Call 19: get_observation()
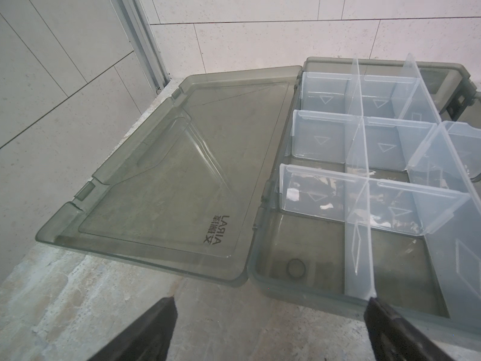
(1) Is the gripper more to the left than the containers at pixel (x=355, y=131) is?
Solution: yep
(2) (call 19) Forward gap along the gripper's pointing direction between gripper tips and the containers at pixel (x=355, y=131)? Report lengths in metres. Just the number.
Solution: 0.124
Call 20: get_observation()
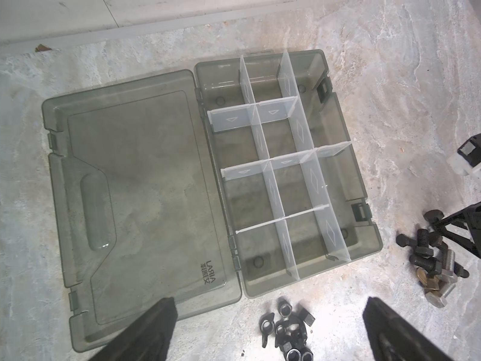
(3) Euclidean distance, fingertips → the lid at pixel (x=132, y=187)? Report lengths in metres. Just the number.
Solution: 0.268
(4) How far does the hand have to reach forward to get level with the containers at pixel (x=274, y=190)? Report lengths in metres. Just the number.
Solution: 0.184
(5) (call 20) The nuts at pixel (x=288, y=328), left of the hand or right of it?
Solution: right
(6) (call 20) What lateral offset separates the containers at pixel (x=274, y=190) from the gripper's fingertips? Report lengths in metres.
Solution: 0.008 to the right
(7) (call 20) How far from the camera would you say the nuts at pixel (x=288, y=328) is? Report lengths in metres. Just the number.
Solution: 0.283
